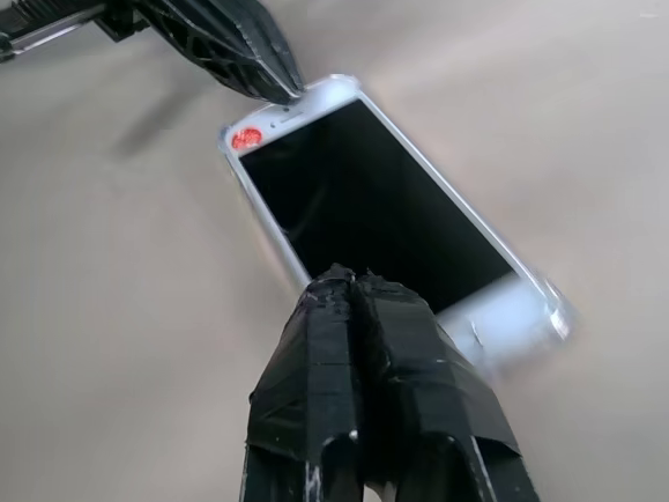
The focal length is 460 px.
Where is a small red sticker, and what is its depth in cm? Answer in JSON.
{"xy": [246, 138], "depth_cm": 16.0}
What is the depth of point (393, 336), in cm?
6.8
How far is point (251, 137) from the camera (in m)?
0.16
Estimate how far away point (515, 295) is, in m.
0.11
